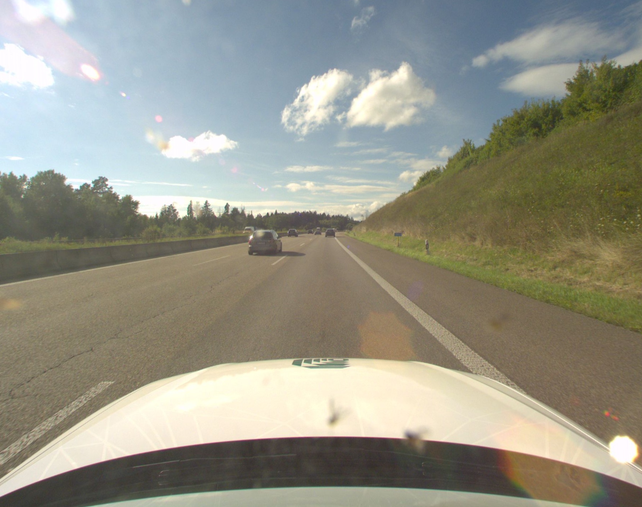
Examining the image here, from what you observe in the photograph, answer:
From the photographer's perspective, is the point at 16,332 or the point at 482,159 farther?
the point at 482,159

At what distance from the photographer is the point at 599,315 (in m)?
5.94

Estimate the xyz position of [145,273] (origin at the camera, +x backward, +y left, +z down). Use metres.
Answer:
(-12.60, 6.40, 0.71)

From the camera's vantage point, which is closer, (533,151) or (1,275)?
(1,275)

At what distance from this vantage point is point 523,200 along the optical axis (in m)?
19.5

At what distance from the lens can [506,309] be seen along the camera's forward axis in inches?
256

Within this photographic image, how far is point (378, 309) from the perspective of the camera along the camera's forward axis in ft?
21.7

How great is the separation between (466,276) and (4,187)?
9431 centimetres

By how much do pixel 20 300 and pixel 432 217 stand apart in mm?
30340

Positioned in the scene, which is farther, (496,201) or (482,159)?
(482,159)

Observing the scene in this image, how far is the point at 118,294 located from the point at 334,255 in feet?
40.4

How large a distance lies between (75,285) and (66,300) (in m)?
2.56

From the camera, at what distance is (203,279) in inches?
428

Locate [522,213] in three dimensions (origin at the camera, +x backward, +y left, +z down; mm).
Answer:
(-17961, -10435, -2104)

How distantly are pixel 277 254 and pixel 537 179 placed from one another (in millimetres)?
17306

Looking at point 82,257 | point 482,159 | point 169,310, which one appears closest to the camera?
point 169,310

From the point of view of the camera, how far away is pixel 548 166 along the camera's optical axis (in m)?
22.7

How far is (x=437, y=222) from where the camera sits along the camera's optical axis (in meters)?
29.5

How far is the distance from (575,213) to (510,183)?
14262 mm

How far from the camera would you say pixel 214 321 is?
19.5ft

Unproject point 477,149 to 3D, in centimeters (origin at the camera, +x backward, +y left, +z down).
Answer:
(-5472, -2511, -1659)

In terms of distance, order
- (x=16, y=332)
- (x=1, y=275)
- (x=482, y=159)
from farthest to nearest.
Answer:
1. (x=482, y=159)
2. (x=1, y=275)
3. (x=16, y=332)

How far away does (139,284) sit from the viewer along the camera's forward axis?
10.2 metres
